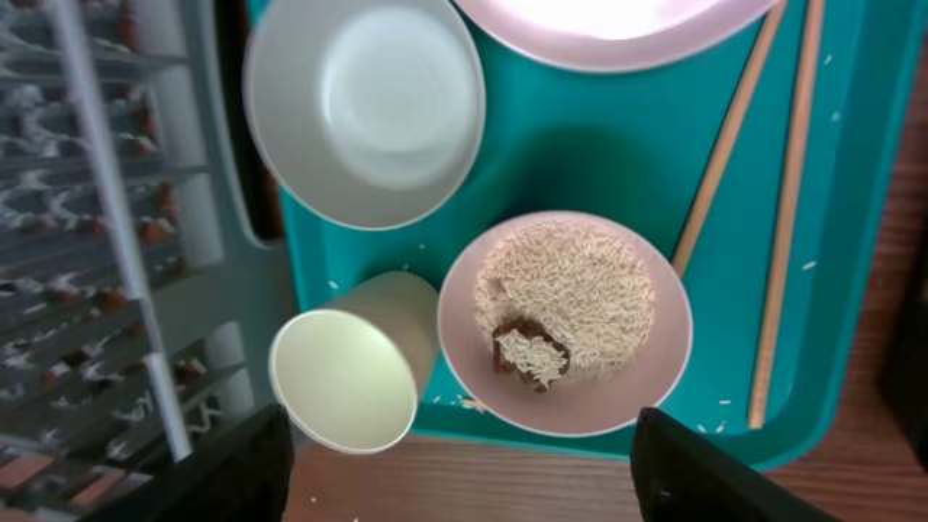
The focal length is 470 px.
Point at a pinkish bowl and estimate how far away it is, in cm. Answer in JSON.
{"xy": [587, 408], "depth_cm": 24.7}
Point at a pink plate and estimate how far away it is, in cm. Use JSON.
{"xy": [582, 35], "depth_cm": 21.7}
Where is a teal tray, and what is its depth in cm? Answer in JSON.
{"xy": [598, 139], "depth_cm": 23.7}
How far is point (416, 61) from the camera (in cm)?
24.2
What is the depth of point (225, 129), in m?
0.251
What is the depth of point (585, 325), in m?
0.252
